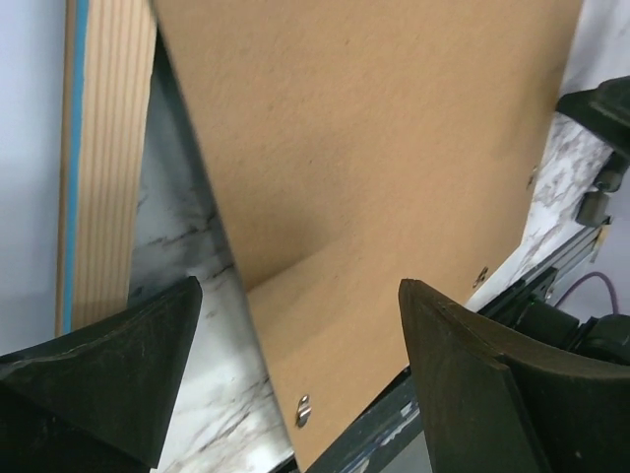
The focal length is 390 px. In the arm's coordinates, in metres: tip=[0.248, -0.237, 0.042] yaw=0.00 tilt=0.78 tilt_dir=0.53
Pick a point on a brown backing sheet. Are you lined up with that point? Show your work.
Brown backing sheet: at (370, 130)
Going straight down, the gripper lands at: (272, 269)
Gap right in the image ≈ 0.057 m
Gap up in the image ≈ 0.049 m
Image right, in the arm's axes = (cos(yaw), sin(yaw)) = (cos(0.00), sin(0.00)) = (1.000, 0.000)
Image up, in the arm's axes = (-sin(yaw), cos(yaw)) = (0.000, 1.000)
Move = gap right × image right + gap up × image up = 0.057 × (1.000, 0.000) + 0.049 × (0.000, 1.000) = (0.057, 0.049) m
Target = tip + move = (0.248, -0.237) + (0.057, 0.049) = (0.305, -0.188) m
Length of the move = √(0.057² + 0.049²) = 0.075 m
Lined up (within 0.02 m)? 0.075 ≥ 0.02, so no
